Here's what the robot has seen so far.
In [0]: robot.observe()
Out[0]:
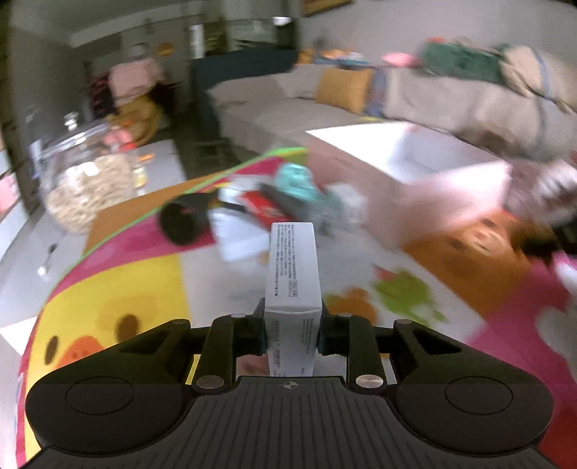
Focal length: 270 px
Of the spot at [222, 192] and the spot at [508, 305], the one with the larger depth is the spot at [222, 192].
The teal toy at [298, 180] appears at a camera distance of 26cm.
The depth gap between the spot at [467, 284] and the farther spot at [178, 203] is 5cm.
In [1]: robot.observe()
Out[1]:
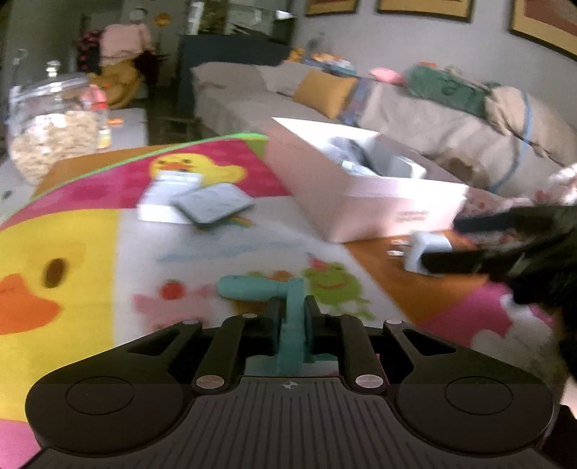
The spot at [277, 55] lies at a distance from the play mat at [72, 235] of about 245cm.
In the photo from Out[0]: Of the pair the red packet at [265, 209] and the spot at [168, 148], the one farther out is the spot at [168, 148].
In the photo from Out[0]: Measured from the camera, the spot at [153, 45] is 367cm away.
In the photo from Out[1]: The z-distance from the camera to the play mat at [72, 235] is 18cm.
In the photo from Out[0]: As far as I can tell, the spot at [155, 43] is 366cm from the camera.
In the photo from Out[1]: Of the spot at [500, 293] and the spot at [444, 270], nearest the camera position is the spot at [444, 270].
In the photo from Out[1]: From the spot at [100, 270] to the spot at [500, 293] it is 38cm.
